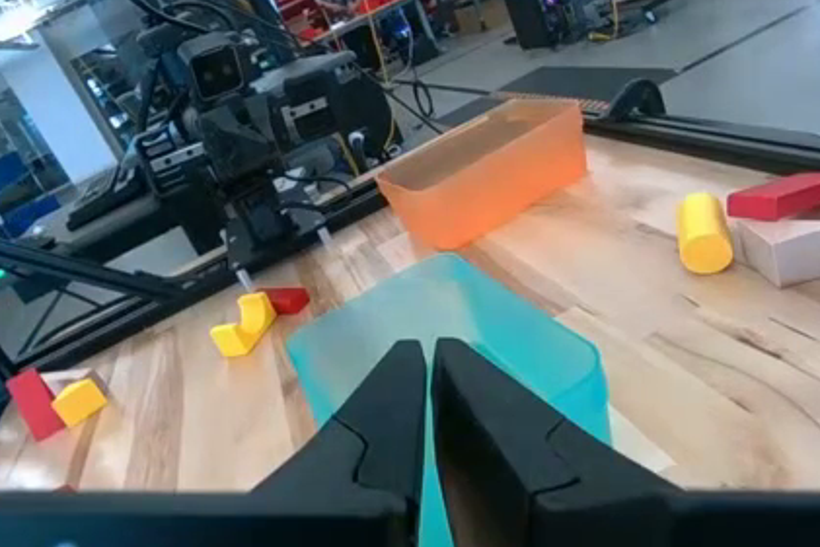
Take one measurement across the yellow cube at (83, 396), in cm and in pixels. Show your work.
Real span ≈ 4.2 cm
Edge pixels: (59, 413), (98, 387)
Span in pixels = sqrt((98 - 59)^2 + (413 - 387)^2) = 47 px
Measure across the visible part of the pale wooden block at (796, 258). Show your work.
Real span ≈ 3.5 cm
Edge pixels: (796, 220), (796, 283)
Span in pixels = 283 - 220 = 63 px
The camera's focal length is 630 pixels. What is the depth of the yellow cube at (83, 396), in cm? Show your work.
Distance from the camera = focal length * real span / span in pixels = 630 * 4.2 / 47 = 56.3 cm
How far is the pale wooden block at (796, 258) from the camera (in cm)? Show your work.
Distance from the camera = focal length * real span / span in pixels = 630 * 3.5 / 63 = 35.0 cm
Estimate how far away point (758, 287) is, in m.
0.37
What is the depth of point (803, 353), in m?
0.31
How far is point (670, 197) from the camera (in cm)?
50.3
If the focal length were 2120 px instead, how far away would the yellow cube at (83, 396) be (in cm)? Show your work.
Distance from the camera = focal length * real span / span in pixels = 2120 * 4.2 / 47 = 189.4 cm
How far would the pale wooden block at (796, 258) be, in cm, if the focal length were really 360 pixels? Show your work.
Distance from the camera = focal length * real span / span in pixels = 360 * 3.5 / 63 = 20.0 cm
